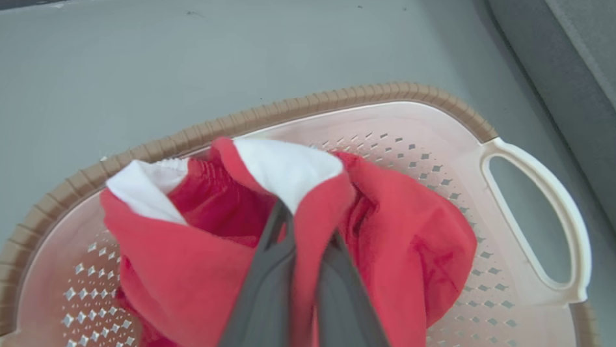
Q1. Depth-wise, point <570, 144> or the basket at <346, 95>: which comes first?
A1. The basket at <346, 95> is closer.

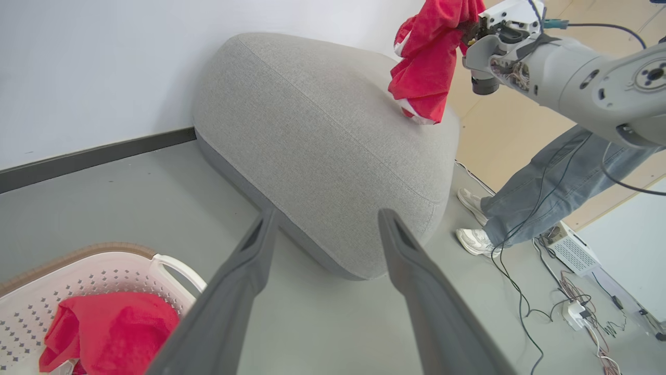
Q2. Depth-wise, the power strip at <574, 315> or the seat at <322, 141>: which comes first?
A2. The seat is closer.

